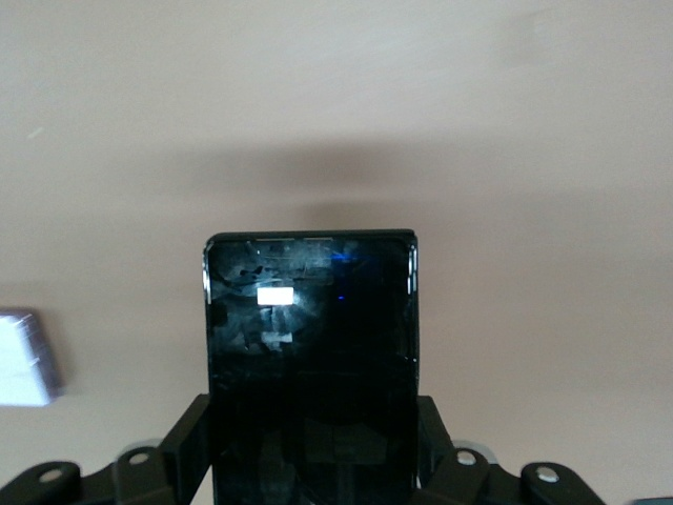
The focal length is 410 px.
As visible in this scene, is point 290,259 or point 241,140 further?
point 241,140

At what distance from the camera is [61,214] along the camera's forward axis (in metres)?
0.294

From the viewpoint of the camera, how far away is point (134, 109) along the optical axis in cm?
26.6

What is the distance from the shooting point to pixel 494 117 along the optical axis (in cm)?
26.1

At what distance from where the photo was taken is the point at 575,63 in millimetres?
248

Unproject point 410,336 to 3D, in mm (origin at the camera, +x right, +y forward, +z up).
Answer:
(23, 131, -25)

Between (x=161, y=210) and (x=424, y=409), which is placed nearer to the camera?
(x=424, y=409)

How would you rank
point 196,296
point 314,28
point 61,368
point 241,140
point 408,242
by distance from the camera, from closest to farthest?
point 408,242
point 314,28
point 241,140
point 196,296
point 61,368

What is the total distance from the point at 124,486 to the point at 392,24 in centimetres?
25.7

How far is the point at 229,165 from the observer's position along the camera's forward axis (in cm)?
27.8

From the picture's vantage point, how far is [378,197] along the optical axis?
0.283 m

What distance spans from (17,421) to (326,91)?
15.75 inches

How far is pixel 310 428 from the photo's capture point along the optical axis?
13.4cm

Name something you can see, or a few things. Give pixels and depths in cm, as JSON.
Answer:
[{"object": "pale phone", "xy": [22, 357], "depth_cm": 32.9}]

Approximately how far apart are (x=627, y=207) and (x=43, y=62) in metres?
0.398

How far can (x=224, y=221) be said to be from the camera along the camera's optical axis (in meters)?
0.292

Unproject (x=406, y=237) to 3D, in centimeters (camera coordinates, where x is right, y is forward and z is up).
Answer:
(2.1, 12.8, 0.6)

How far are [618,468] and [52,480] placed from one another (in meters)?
0.444
